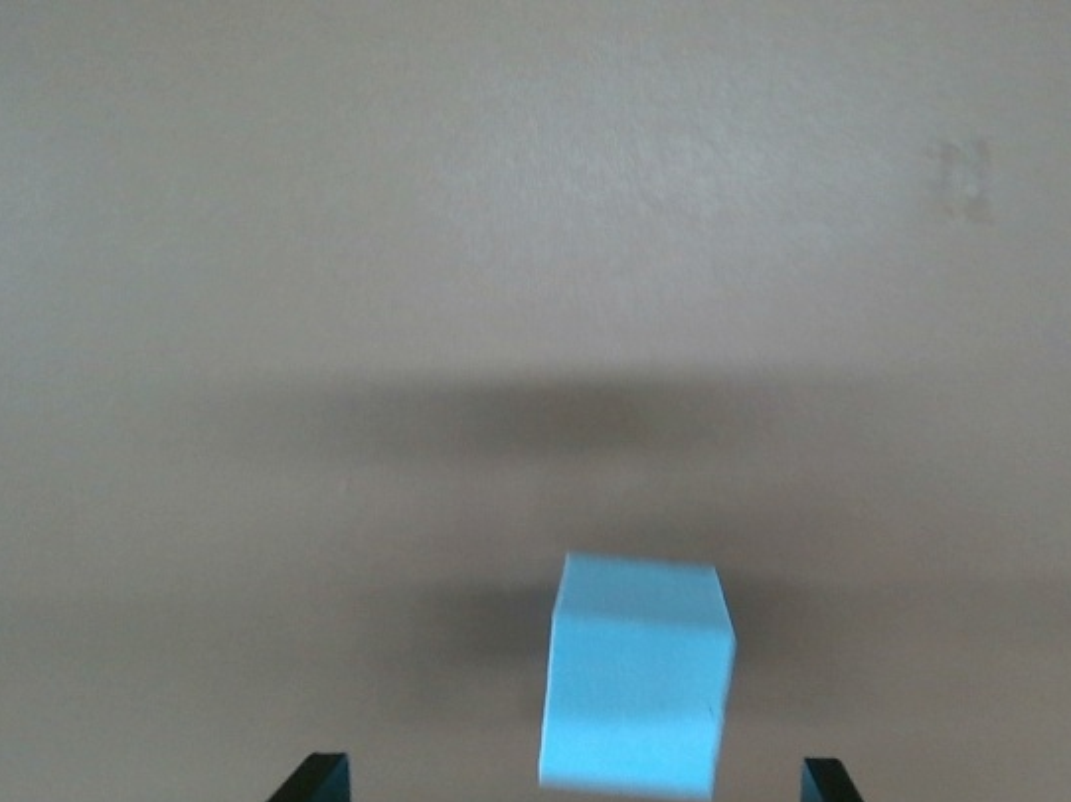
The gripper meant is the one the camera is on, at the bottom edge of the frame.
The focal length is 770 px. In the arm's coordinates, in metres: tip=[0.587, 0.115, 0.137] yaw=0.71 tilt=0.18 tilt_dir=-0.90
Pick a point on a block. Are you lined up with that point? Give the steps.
Block: at (639, 674)
Going straight down, the gripper lands at: (594, 618)
Gap right in the image: about 0.013 m
Gap up in the image: about -0.017 m
Image right, in the arm's axes = (cos(yaw), sin(yaw)) = (cos(0.71), sin(0.71)) = (0.758, 0.652)
Image up, in the arm's axes = (-sin(yaw), cos(yaw)) = (-0.652, 0.758)
Move = gap right * image right + gap up * image up = 0.013 * (0.758, 0.652) + (-0.017) * (-0.652, 0.758) = (0.021, -0.004) m
Goal = tip + move = (0.587, 0.115) + (0.021, -0.004) = (0.608, 0.111) m
Length of the move = sqrt(0.021^2 + (-0.004)^2) = 0.021 m
Lined up (within 0.02 m)? 0.021 >= 0.02, so no
